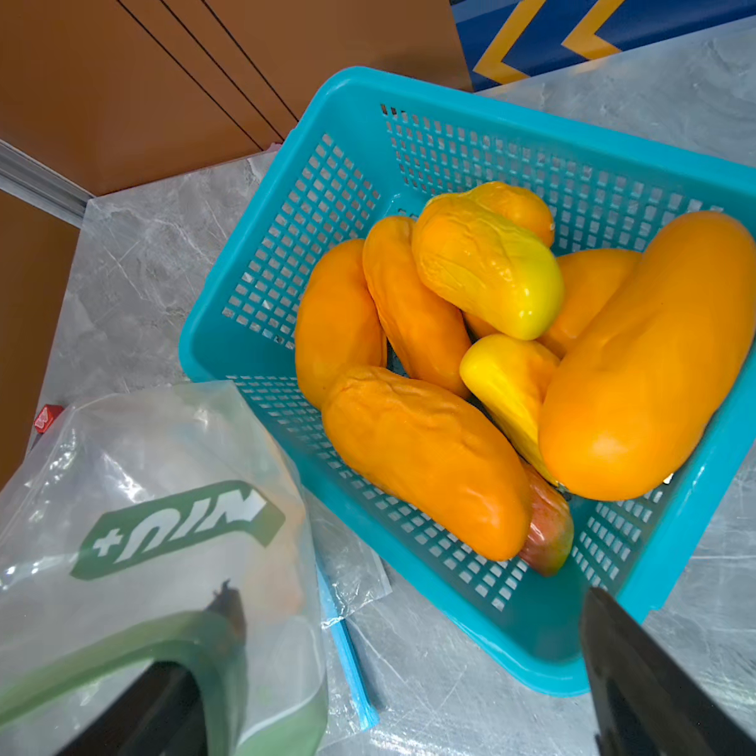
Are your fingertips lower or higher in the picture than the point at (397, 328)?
Lower

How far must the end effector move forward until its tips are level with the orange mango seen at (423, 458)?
13.5 cm

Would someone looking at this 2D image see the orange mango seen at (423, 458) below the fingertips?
No

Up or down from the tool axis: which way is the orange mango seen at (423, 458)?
Down

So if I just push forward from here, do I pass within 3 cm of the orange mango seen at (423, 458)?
No

